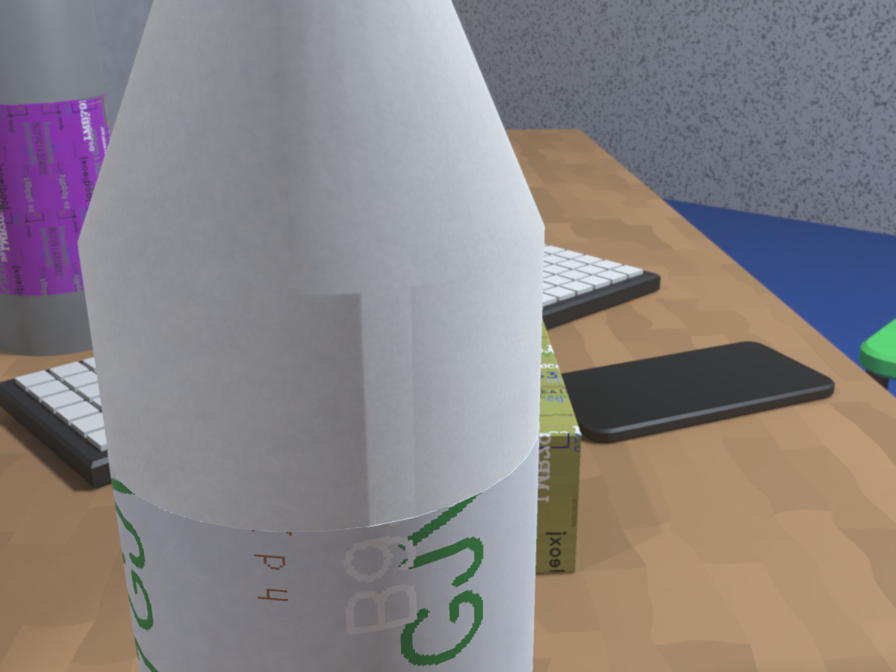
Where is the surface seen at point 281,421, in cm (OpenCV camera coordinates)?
(-2.3, 1.2, 13.5)

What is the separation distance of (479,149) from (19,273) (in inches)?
20.57

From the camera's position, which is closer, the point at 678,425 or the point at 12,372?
the point at 678,425

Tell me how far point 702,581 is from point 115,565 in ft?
0.773

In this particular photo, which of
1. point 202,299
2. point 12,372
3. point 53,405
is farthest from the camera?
point 12,372

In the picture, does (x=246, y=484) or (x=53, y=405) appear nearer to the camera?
(x=246, y=484)

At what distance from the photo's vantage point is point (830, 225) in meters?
3.595

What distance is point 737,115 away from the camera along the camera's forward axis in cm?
373.2

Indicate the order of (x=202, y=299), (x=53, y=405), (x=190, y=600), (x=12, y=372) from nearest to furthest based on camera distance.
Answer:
(x=202, y=299) → (x=190, y=600) → (x=53, y=405) → (x=12, y=372)

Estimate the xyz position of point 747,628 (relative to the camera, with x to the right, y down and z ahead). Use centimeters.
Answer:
(10.9, 10.7, 35.6)

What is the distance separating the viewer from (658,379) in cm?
55.0

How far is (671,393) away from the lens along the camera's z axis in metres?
0.532

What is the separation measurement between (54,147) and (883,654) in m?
0.501

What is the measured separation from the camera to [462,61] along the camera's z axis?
14.5 centimetres

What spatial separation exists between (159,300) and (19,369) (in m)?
0.509

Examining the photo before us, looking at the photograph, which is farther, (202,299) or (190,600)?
(190,600)

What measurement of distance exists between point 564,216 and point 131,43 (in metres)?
3.111

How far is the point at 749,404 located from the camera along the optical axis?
52.1 centimetres

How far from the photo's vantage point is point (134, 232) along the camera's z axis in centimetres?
13.6

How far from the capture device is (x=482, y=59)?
4.473m

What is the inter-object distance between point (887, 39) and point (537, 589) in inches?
135.81

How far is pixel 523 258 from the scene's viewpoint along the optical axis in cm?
14.7

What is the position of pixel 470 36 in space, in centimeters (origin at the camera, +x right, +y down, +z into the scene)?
(10.1, -137.9, 448.6)
